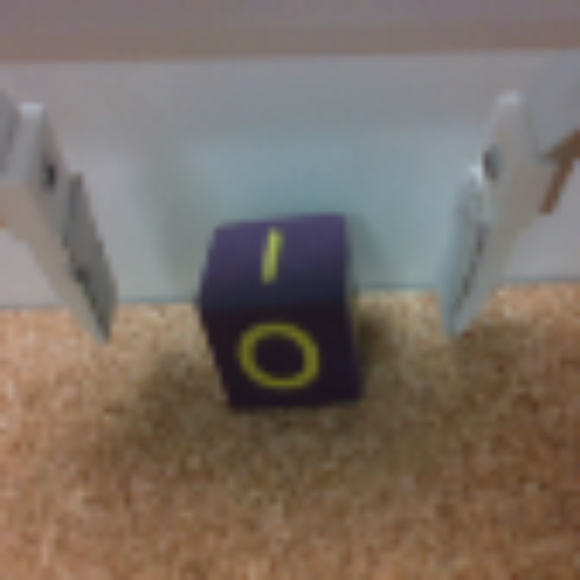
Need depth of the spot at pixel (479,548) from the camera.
roughly 0.151 m

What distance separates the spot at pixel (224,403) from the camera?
roughly 0.194 m

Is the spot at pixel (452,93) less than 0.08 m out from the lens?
no

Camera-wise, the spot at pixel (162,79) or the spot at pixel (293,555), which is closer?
the spot at pixel (293,555)

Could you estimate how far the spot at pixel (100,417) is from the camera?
roughly 0.198 m

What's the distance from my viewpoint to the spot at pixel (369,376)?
roughly 0.194 m

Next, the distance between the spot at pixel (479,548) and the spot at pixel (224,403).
roughly 0.075 m

